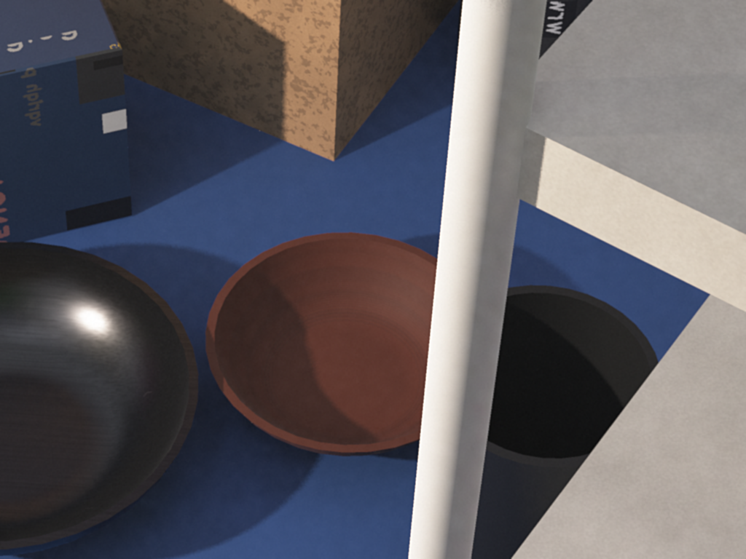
The z-distance from the camera to the bowl at pixel 328,342 is 30.2 inches.
Between pixel 326,31 and pixel 720,217, the one that comes first in depth is pixel 720,217.
Taking depth into account, pixel 635,426 and the bowl at pixel 328,342 are 10.2 inches apart.
The distance separating pixel 720,217 and pixel 326,31 is roughly 18.1 inches.
As far as I can tell, pixel 635,426 is 20.5 inches from the camera.
The real-world distance between pixel 2,450 and pixel 57,50 is approximately 5.3 inches.
The camera sees pixel 57,50 at a depth of 29.2 inches.
